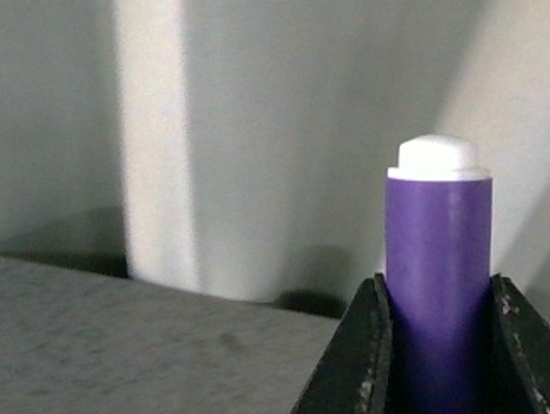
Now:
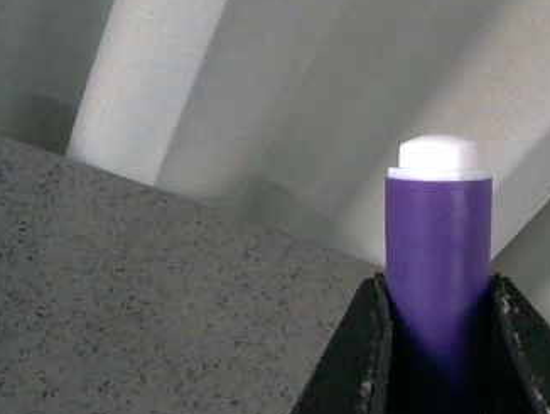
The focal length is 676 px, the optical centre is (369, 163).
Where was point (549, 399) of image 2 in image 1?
on the gripper
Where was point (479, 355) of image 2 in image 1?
on the gripper
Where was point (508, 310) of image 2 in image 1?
on the gripper
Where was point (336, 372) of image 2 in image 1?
on the gripper
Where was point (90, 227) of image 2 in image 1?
hidden
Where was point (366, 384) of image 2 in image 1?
on the gripper
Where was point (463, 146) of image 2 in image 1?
moved
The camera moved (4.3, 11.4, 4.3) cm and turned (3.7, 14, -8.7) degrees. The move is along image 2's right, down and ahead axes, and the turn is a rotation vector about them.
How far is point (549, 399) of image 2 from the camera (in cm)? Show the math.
Match in image 1: it moves with the camera, so can't triangulate
Depth by eye ≈ 7.2 cm
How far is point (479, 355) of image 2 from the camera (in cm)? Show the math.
Match in image 1: it moves with the camera, so can't triangulate
Depth by eye ≈ 8.8 cm
